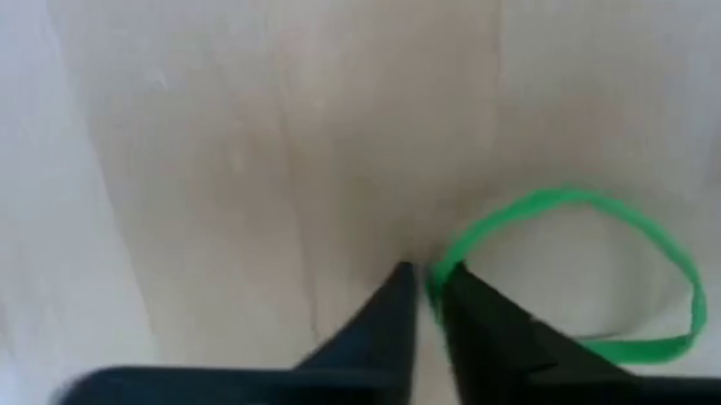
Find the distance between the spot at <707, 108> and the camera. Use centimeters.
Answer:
~7.9 cm
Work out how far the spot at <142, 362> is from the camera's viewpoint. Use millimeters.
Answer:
~114 mm
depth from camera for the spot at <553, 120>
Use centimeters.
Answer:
~8.3 cm
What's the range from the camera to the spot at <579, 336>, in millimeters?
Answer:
~96 mm
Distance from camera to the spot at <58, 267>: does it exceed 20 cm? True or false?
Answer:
False
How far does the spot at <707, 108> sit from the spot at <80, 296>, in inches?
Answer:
~5.8 in
